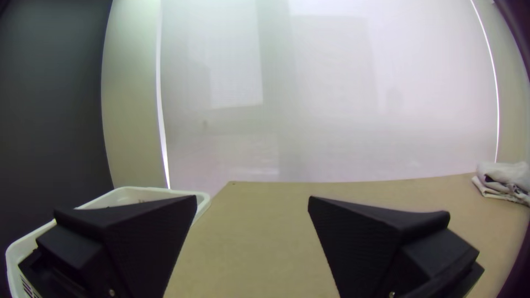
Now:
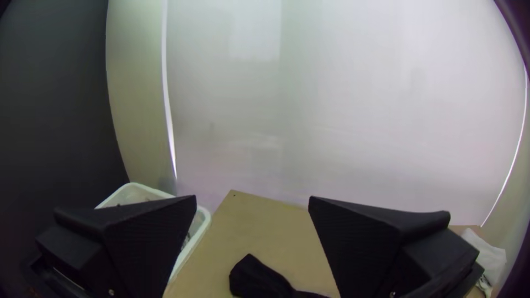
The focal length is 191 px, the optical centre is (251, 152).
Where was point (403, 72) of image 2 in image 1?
[365, 35]
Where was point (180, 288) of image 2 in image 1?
hidden
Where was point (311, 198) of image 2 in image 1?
on the gripper
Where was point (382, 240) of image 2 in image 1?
on the gripper
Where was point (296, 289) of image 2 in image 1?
hidden
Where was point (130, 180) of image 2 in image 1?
hidden
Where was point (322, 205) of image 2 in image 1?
on the gripper
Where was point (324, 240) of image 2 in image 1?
on the gripper
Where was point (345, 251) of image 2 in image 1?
on the gripper
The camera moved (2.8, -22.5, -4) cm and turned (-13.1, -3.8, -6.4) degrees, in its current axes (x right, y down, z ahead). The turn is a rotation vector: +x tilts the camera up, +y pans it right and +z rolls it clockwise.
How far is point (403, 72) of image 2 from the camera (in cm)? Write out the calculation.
Match in image 1: (365, 35)
Lens distortion: too large to triangulate
Depth by eye: about 40.3 cm
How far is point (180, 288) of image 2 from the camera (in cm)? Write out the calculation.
Match in image 1: hidden, so can't triangulate
Depth by eye: about 31.6 cm
